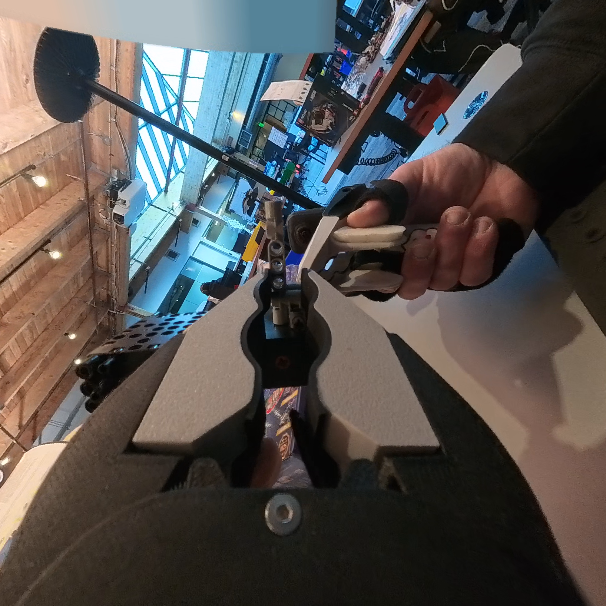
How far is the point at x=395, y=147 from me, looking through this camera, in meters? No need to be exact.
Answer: The point at x=395, y=147 sits about 2.61 m away.
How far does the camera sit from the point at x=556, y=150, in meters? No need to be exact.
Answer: Roughly 0.20 m from the viewpoint.
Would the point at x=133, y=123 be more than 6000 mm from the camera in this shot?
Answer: No.
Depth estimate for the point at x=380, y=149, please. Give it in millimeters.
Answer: Roughly 3036 mm from the viewpoint.
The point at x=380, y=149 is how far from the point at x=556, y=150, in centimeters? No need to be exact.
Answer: About 323 cm.
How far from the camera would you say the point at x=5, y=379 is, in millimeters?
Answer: The depth is 4429 mm.
